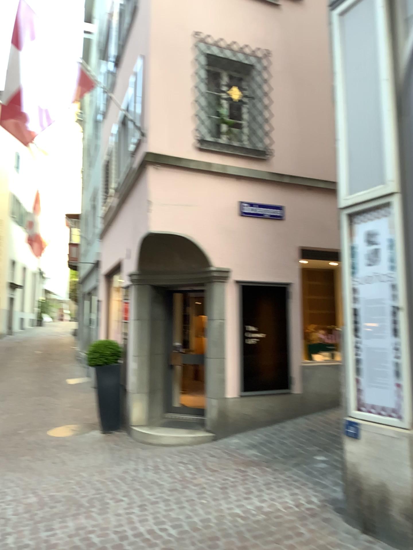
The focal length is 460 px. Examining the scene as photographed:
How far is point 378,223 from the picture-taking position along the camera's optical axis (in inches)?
131

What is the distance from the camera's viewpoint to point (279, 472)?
14.5ft

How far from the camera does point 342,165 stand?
3.53 metres

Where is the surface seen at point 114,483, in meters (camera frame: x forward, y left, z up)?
(4.25, 0.85, -2.00)

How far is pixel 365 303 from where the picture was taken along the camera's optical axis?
11.1 ft

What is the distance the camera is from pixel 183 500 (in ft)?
12.5

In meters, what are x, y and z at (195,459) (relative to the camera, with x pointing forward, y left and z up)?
(4.91, 0.11, -2.06)

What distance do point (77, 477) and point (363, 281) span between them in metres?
3.27

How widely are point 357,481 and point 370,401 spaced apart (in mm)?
570

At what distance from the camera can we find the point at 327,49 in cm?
457

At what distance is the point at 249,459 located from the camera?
485 centimetres

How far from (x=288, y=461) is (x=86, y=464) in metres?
2.13

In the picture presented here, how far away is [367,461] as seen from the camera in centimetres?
318

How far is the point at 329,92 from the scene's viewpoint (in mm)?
4828

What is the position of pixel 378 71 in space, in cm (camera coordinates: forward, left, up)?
(335, -127, 146)

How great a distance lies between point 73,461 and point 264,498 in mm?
2221
